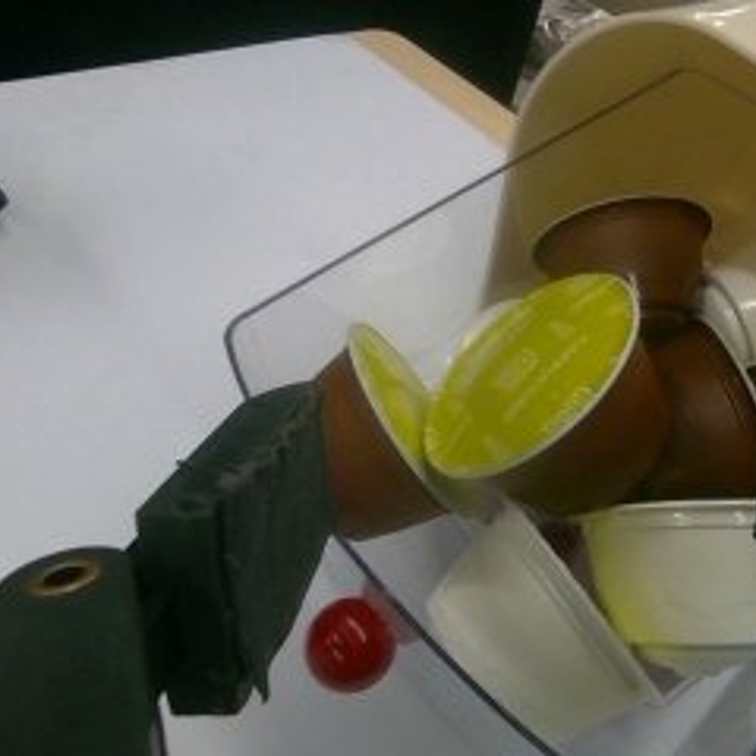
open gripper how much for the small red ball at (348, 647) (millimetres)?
Roughly 16 mm.
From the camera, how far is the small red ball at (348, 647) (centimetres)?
Roughly 12.7 cm.
